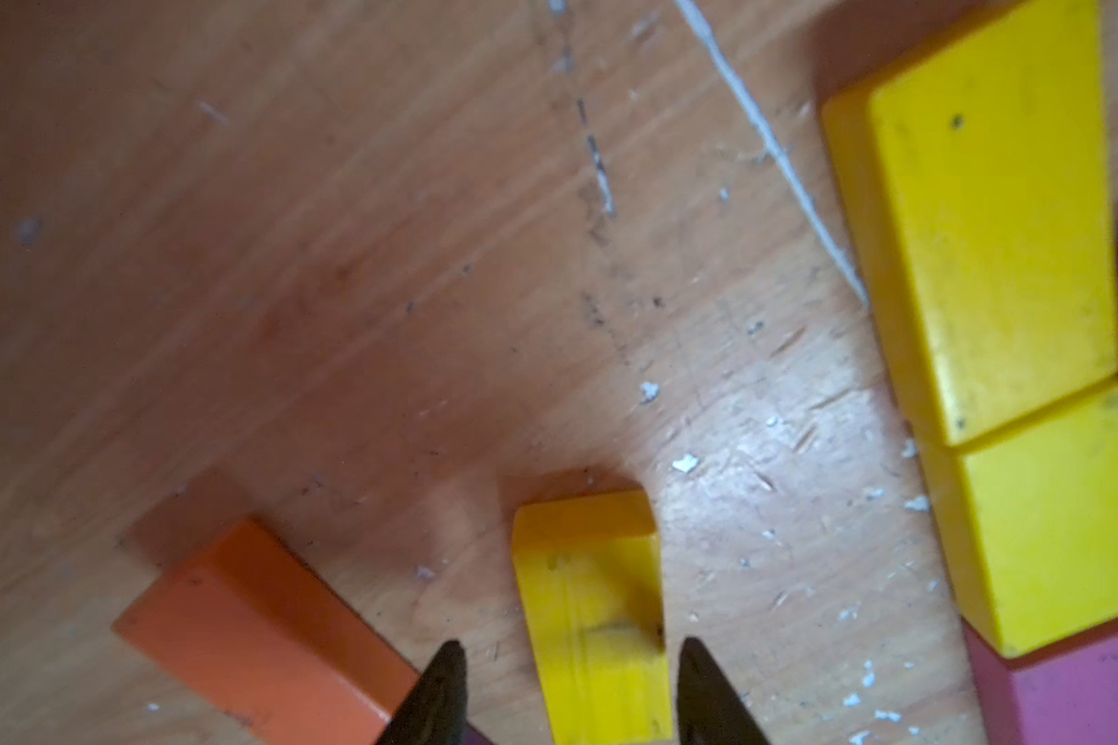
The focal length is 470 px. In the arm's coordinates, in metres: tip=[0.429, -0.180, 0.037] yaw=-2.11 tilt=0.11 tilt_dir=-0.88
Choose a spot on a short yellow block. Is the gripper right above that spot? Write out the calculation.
Short yellow block: at (592, 623)
Spot straight below the gripper: (571, 650)
Offset right in the image ≈ 0.005 m
Offset up in the image ≈ 0.008 m
Image right, in the arm's axes = (cos(yaw), sin(yaw)) = (cos(-2.11), sin(-2.11)) = (-0.513, -0.858)
Image up, in the arm's axes = (-sin(yaw), cos(yaw)) = (0.858, -0.513)
Move = offset right × image right + offset up × image up = 0.005 × (-0.513, -0.858) + 0.008 × (0.858, -0.513) = (0.004, -0.008) m
New position = tip + move = (0.429, -0.180) + (0.004, -0.008) = (0.433, -0.188) m
Length of the move = √(0.004² + (-0.008)²) = 0.009 m
Lined up (within 0.02 m)? 0.009 < 0.02, so yes
